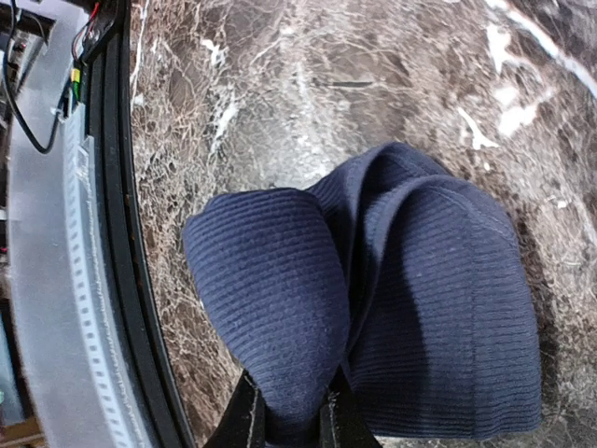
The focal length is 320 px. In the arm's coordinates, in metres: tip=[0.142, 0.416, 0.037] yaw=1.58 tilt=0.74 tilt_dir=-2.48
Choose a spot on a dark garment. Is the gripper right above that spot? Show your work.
Dark garment: pixel (382, 273)
Going straight down, the gripper lands at: (323, 364)
Gap right in the image ≈ 0.026 m
Gap up in the image ≈ 0.036 m
Image right, in the arm's axes = (cos(yaw), sin(yaw)) = (cos(1.58), sin(1.58)) = (-0.009, 1.000)
Image up, in the arm's axes = (-sin(yaw), cos(yaw)) = (-1.000, -0.009)
Move = gap right × image right + gap up × image up = 0.026 × (-0.009, 1.000) + 0.036 × (-1.000, -0.009) = (-0.036, 0.026) m
Goal = tip + move = (0.142, 0.416) + (-0.036, 0.026) = (0.106, 0.442) m
Length of the move = √((-0.036)² + 0.026²) = 0.044 m
Lined up (within 0.02 m)? 0.044 ≥ 0.02, so no
